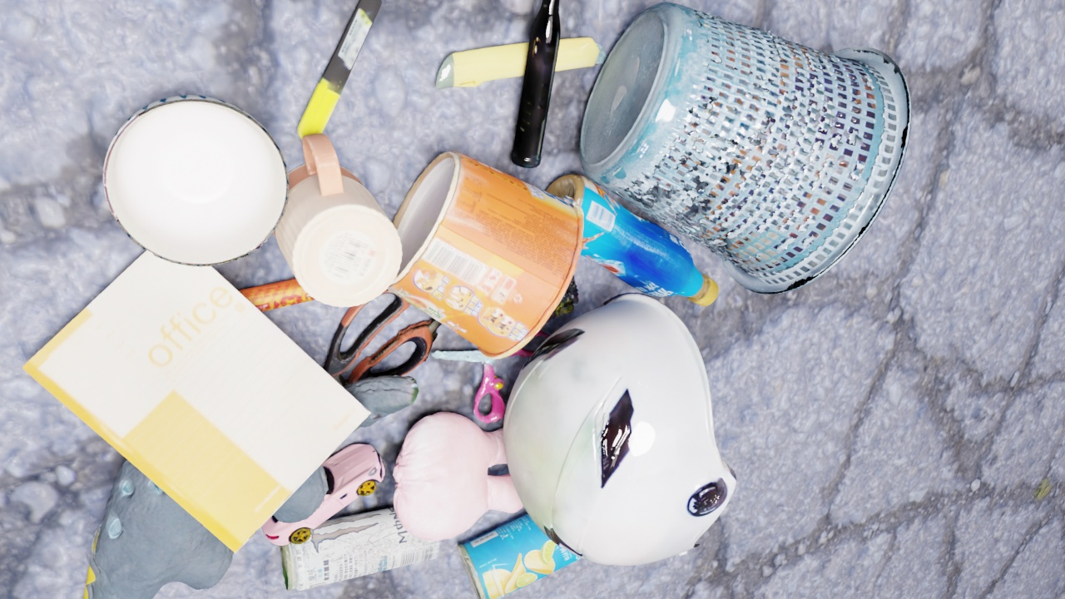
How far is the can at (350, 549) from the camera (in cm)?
74.0
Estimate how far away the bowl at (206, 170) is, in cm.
54.1
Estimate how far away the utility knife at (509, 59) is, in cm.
63.5
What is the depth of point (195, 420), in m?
0.571
